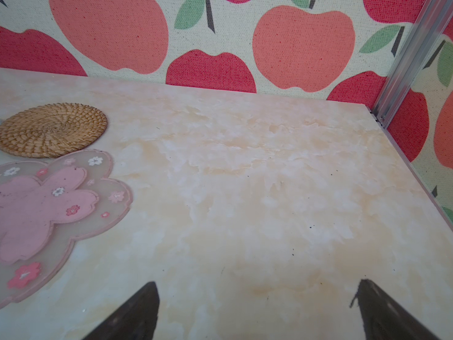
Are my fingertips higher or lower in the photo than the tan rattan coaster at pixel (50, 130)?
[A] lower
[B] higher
A
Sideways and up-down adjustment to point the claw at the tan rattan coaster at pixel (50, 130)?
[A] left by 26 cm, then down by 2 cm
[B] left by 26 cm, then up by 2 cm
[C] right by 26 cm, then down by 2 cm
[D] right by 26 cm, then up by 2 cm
B
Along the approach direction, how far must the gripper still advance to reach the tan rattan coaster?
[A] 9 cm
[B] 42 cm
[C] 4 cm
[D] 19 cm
D
